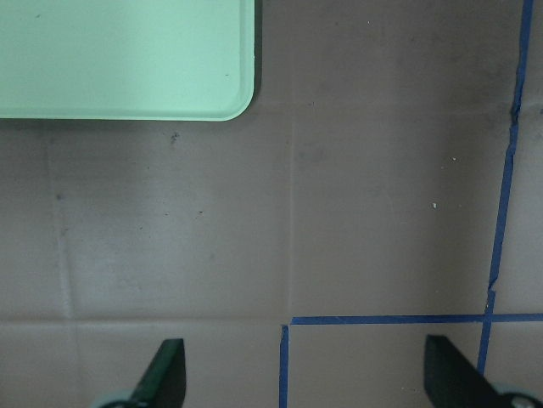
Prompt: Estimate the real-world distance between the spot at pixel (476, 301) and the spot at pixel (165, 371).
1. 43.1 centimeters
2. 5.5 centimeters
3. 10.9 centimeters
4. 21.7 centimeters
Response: 1. 43.1 centimeters

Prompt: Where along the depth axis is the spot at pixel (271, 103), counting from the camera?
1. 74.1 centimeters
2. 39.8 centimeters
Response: 2. 39.8 centimeters

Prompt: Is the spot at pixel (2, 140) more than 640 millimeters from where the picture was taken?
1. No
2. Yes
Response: 1. No

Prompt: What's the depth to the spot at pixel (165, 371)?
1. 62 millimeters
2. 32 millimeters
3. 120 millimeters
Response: 3. 120 millimeters

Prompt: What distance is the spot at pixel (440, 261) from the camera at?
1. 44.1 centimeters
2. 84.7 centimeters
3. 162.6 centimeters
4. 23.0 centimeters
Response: 1. 44.1 centimeters

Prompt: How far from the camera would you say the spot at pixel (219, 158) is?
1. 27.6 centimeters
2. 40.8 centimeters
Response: 2. 40.8 centimeters

